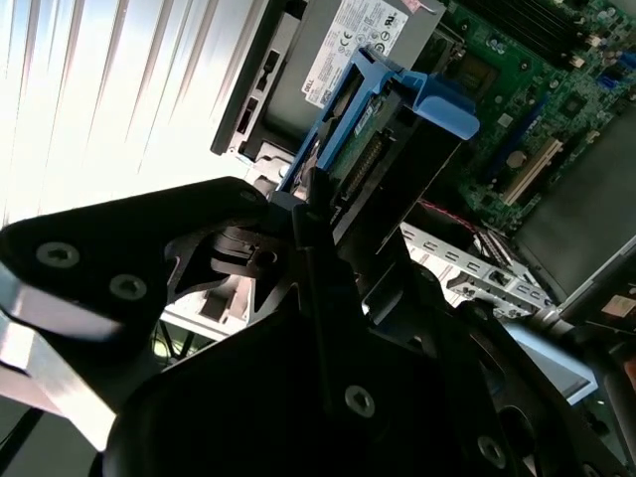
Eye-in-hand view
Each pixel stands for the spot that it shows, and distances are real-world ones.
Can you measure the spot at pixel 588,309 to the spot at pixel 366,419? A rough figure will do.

41 cm.

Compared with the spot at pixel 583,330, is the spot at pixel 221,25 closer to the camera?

Yes.

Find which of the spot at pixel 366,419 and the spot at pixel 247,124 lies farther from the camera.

The spot at pixel 247,124.

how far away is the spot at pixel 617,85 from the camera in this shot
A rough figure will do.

40 cm.

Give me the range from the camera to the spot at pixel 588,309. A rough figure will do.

38 cm.

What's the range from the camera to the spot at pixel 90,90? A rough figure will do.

43 cm.

